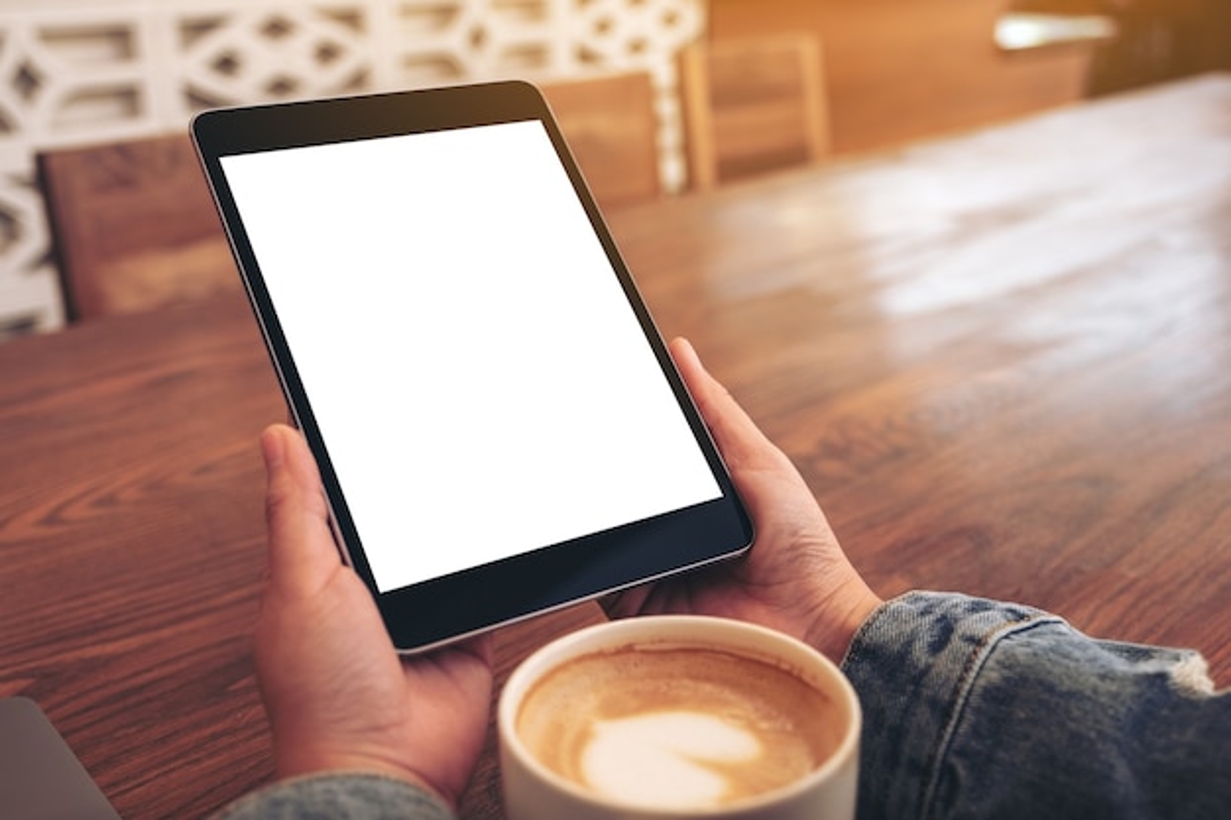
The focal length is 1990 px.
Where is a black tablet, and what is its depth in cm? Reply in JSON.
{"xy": [465, 354], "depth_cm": 64.3}
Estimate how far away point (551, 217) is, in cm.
68.4
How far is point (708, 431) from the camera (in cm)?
66.0
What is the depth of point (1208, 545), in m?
0.729
